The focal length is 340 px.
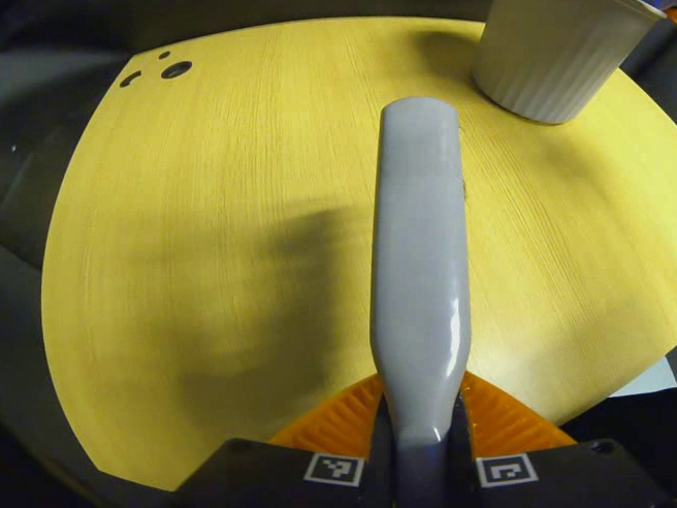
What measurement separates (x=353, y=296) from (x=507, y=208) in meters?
0.20

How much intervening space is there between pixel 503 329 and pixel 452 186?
21.2 cm

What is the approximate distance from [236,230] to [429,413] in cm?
27.0

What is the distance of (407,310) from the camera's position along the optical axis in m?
0.11

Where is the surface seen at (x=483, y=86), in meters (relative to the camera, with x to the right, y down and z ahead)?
(0.195, -0.273, 0.381)

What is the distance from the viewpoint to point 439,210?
4.57 inches

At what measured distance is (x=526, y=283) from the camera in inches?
11.16

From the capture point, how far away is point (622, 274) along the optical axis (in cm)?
27.6

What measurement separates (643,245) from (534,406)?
27.9 cm

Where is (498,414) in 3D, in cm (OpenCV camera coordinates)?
(5.3, 6.9, 9.7)

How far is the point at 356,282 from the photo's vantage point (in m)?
0.29

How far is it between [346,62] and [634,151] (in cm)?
50.8

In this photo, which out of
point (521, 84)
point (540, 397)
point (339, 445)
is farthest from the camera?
point (521, 84)

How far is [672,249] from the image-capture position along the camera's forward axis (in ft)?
0.92

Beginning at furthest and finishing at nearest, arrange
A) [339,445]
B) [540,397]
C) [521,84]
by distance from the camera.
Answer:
1. [521,84]
2. [540,397]
3. [339,445]

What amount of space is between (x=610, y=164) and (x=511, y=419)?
1.534 ft

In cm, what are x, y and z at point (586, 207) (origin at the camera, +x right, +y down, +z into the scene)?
(29.9, -6.1, 31.5)

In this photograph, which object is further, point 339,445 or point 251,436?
point 251,436

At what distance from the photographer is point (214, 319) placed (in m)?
0.28

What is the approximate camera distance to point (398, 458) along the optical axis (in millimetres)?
94

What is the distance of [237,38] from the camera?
48.0cm

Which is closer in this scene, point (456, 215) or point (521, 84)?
point (456, 215)
